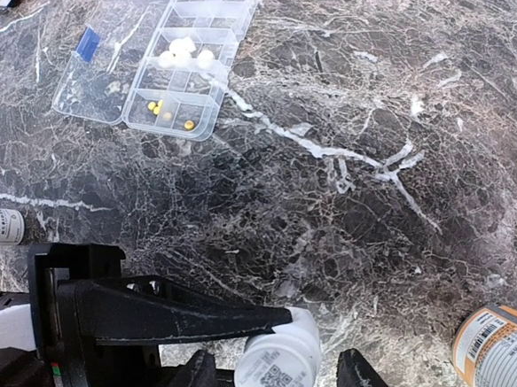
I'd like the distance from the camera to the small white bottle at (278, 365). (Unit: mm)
86 millimeters
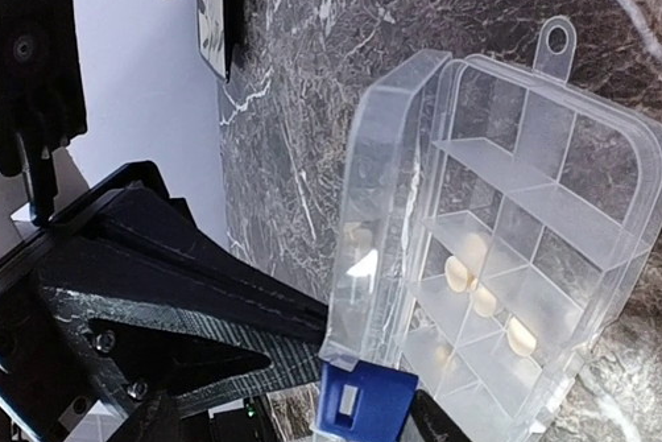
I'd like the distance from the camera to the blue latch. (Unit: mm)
87 millimeters
